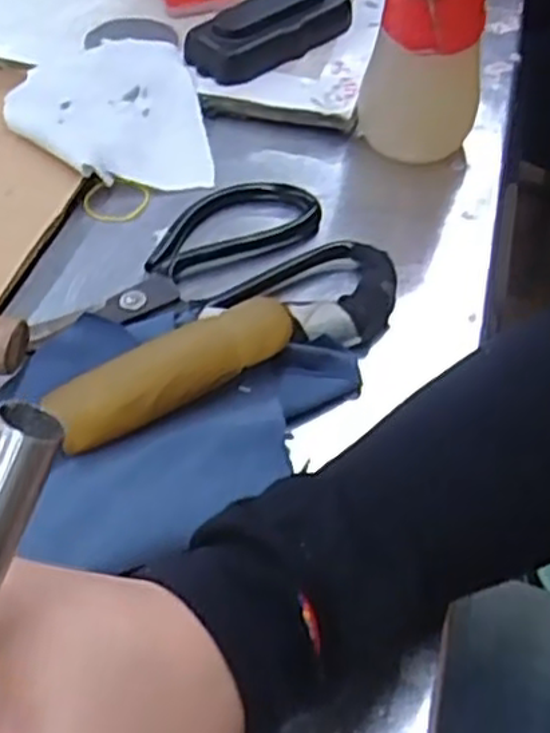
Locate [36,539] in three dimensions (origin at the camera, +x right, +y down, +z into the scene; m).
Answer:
(-0.084, 0.060, 0.296)

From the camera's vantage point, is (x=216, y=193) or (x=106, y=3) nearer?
(x=216, y=193)

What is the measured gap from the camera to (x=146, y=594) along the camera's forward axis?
0.669 feet

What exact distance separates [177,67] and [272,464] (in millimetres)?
284

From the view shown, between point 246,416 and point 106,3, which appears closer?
point 246,416

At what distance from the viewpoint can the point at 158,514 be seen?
0.306 m

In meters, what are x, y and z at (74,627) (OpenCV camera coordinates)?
(-0.042, 0.055, 0.180)

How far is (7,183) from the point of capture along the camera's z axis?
42.5 centimetres

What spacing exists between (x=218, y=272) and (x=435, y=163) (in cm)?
14.8

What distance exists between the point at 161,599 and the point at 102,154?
0.950 ft

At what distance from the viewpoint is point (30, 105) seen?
0.459 m

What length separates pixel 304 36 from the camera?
50.3 centimetres

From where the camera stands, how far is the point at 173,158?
0.453 m

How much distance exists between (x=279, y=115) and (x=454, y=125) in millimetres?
100

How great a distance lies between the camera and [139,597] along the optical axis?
20.2cm

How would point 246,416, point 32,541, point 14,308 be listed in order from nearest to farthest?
point 32,541
point 246,416
point 14,308

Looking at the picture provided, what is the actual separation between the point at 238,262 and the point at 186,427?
0.372 feet

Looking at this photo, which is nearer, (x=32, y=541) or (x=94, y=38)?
(x=32, y=541)

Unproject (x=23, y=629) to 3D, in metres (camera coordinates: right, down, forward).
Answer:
(-0.051, 0.053, 0.172)

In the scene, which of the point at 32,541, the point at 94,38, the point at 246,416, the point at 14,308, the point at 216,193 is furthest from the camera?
the point at 94,38

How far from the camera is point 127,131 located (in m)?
0.457

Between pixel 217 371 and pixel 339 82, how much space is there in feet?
0.772

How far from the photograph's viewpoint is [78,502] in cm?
30.6
